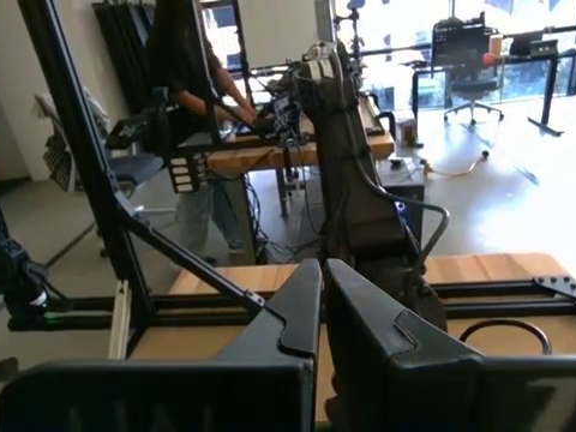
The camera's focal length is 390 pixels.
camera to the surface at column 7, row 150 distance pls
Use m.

3.98 metres

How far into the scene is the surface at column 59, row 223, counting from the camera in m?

3.32 metres

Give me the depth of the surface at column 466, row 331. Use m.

0.59 metres

